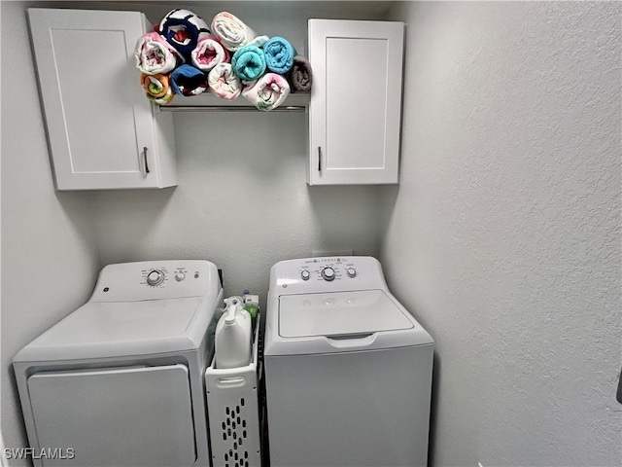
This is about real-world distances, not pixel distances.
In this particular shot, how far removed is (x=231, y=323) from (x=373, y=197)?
1196mm

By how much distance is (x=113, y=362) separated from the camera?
46.9 inches

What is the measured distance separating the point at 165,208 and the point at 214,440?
1232 mm

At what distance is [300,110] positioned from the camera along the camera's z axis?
168 cm

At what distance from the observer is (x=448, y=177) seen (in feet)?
3.95

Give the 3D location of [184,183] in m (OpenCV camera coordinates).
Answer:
(-0.74, -0.29, 1.84)

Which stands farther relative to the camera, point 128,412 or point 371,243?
point 371,243

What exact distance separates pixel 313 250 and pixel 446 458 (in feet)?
4.02

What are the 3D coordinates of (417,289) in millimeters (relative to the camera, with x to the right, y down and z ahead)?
(512, 269, 1516)

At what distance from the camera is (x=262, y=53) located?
4.58 ft

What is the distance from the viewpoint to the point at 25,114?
1.31 metres

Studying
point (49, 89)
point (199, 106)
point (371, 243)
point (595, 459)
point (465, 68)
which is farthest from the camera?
point (371, 243)

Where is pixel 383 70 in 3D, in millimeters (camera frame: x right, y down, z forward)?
(347, -780, 1510)

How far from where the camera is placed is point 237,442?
132 centimetres

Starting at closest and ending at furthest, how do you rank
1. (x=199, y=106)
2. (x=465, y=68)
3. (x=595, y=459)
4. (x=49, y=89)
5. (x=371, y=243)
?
(x=595, y=459) → (x=465, y=68) → (x=49, y=89) → (x=199, y=106) → (x=371, y=243)

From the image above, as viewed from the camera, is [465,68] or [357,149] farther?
[357,149]

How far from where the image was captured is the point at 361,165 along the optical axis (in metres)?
1.61

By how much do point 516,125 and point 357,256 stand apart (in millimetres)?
1217

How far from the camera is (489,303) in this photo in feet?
3.27

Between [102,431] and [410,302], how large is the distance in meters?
1.42

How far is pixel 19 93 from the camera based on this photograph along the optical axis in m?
1.29

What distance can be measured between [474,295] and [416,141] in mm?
754

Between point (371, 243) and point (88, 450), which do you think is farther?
point (371, 243)
